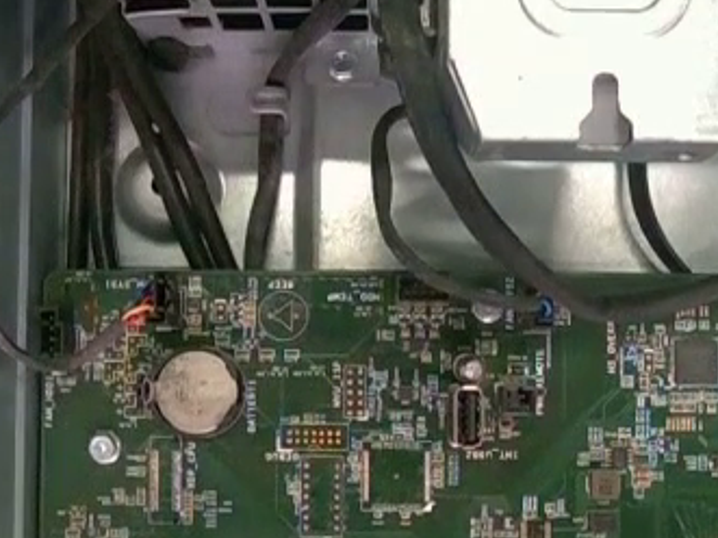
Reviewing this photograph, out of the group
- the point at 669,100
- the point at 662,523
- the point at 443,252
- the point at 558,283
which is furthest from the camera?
the point at 443,252

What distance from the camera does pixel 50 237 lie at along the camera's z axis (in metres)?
0.223

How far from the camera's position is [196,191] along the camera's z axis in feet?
0.749

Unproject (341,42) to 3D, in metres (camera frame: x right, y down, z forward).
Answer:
(-0.004, -0.058, 0.232)

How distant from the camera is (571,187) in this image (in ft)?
0.754

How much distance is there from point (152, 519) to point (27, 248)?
7.3 cm

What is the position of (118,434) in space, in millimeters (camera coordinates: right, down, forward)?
(-60, 41, 211)

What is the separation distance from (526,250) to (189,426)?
0.091 meters

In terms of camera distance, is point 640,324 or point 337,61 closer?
point 640,324

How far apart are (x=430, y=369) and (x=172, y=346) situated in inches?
2.52

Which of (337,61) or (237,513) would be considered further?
(337,61)

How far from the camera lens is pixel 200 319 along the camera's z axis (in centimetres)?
21.4

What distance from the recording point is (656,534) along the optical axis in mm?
204

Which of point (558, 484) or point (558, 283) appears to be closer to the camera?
point (558, 283)

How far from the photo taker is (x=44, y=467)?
21.0 centimetres

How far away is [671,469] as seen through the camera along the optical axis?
0.677 ft

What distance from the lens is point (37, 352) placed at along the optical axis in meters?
0.208

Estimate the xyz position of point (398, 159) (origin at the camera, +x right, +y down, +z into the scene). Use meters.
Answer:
(0.010, -0.029, 0.232)

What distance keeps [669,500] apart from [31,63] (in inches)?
7.43

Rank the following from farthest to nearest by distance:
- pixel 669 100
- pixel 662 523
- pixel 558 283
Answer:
pixel 662 523, pixel 558 283, pixel 669 100

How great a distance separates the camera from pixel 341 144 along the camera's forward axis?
233 millimetres

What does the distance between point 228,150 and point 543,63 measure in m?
0.119

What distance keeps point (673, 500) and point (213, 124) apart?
15.4 centimetres
